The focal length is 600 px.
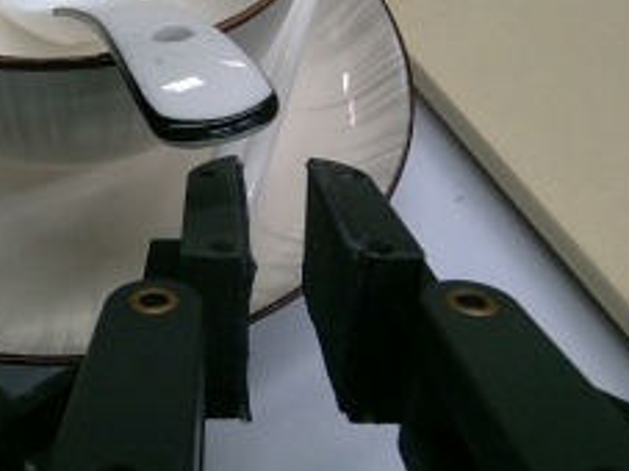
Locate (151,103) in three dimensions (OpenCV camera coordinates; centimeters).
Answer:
(-2.1, -1.7, 7.5)

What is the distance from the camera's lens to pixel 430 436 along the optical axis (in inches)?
2.94

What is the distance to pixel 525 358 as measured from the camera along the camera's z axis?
0.07 metres

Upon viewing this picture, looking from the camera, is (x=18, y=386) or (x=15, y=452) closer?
(x=15, y=452)

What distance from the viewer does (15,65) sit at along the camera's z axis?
0.287ft

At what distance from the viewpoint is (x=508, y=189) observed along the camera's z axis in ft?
0.64

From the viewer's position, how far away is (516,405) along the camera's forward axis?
0.06m

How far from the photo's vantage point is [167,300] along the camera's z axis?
72 mm

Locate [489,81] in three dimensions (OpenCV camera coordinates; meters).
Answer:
(0.061, -0.055, 0.223)

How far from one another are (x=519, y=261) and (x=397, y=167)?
60mm

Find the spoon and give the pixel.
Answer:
(153, 45)

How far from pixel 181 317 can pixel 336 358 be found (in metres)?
0.03

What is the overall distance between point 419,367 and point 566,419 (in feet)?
0.07

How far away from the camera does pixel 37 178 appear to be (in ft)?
0.49

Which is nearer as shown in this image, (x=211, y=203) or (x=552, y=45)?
(x=211, y=203)

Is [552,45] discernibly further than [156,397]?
Yes

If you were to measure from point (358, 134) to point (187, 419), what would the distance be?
0.13 m

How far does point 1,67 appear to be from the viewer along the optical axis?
3.42 inches
